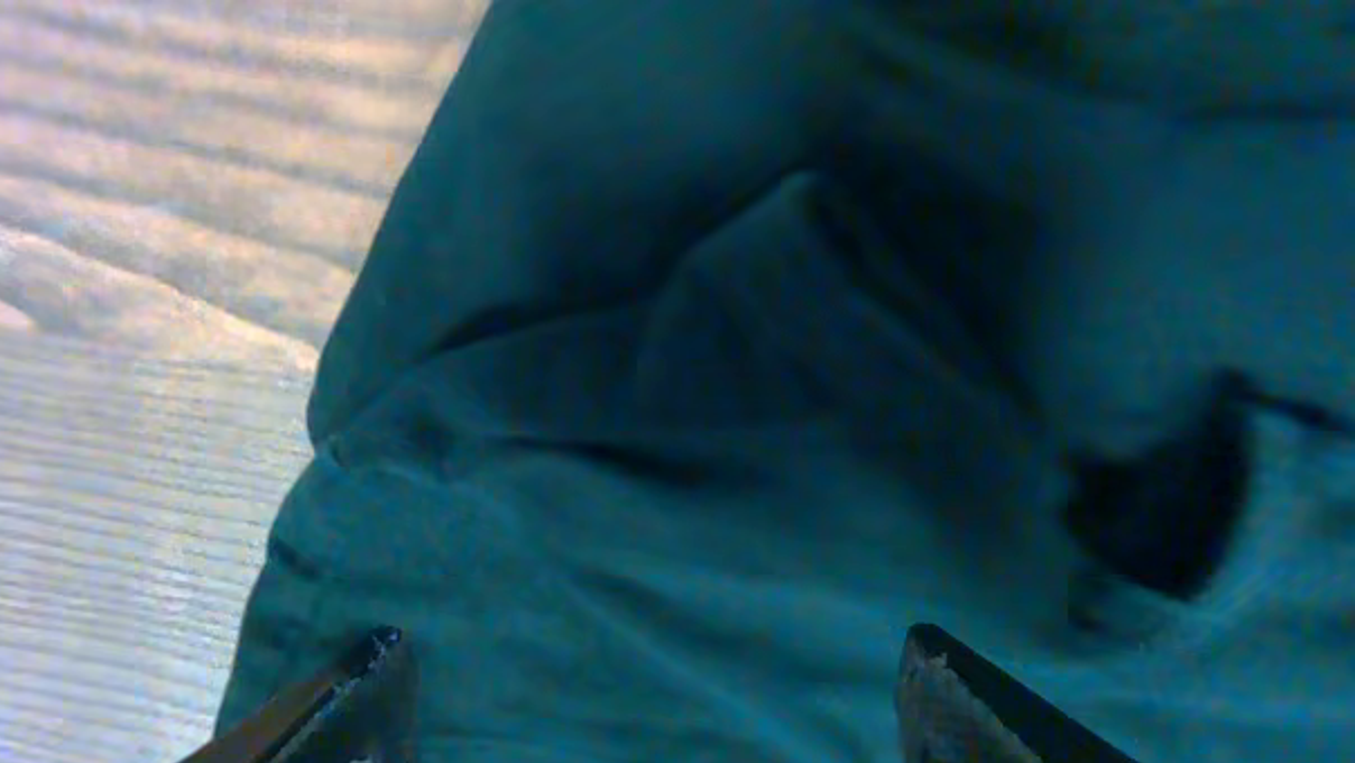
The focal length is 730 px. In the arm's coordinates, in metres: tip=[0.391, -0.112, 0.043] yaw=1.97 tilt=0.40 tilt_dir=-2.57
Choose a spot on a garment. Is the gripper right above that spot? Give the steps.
Garment: pixel (694, 425)
Going straight down, the gripper lands at: (656, 554)
Error right in the image ~ 0.007 m
Error up in the image ~ 0.026 m
Image right, in the arm's axes = (cos(yaw), sin(yaw)) = (cos(1.97), sin(1.97)) = (-0.389, 0.921)
Image up, in the arm's axes = (-sin(yaw), cos(yaw)) = (-0.921, -0.389)
Move = error right * image right + error up * image up = 0.007 * (-0.389, 0.921) + 0.026 * (-0.921, -0.389) = (-0.027, -0.004) m
Goal = tip + move = (0.391, -0.112) + (-0.027, -0.004) = (0.364, -0.116) m
Length of the move = sqrt((-0.027)**2 + (-0.004)**2) = 0.027 m
Lined up (within 0.02 m)? 0.027 >= 0.02, so no
